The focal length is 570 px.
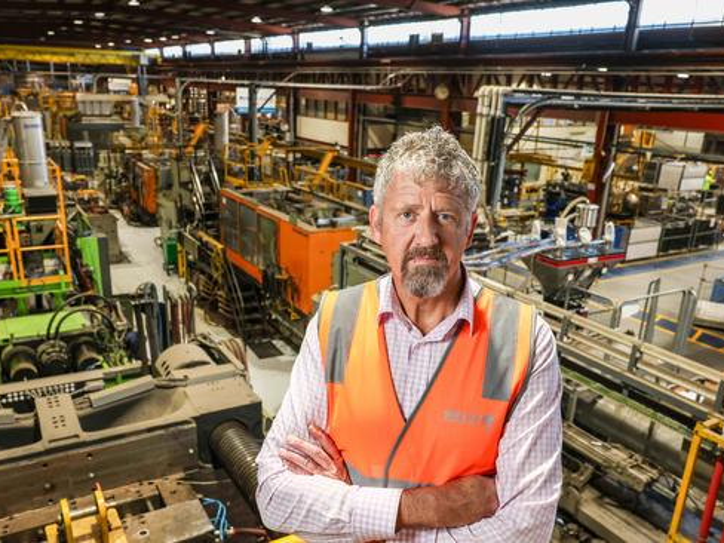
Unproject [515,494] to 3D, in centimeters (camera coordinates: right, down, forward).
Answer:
(44, 64, 164)

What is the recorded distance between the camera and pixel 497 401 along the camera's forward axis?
5.39ft

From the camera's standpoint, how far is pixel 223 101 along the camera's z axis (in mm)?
31418

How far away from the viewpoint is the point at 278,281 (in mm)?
9825

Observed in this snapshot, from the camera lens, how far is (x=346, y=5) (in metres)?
18.1

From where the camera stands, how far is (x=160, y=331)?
23.9 ft

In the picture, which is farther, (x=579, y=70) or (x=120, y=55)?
(x=120, y=55)

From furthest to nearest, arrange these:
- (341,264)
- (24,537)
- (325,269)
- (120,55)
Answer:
1. (120,55)
2. (325,269)
3. (341,264)
4. (24,537)

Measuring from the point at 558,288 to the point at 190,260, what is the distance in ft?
27.0

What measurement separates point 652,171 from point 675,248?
3.96 metres

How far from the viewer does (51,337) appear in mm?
6567

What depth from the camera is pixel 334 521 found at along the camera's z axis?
166cm

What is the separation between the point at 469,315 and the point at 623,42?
13.1 m

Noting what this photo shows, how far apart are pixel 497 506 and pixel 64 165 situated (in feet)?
67.4

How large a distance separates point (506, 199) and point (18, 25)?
25.3 metres

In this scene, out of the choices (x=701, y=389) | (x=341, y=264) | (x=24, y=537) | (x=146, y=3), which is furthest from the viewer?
(x=146, y=3)

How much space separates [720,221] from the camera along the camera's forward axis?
18225mm

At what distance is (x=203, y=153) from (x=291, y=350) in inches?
249

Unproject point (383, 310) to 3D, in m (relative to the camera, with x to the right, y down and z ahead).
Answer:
(0.07, 0.12, 1.78)

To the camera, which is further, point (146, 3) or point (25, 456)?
point (146, 3)

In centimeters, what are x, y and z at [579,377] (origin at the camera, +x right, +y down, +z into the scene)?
(185, 90, 490)

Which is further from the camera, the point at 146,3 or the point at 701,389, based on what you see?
the point at 146,3

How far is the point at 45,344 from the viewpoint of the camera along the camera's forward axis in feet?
20.7
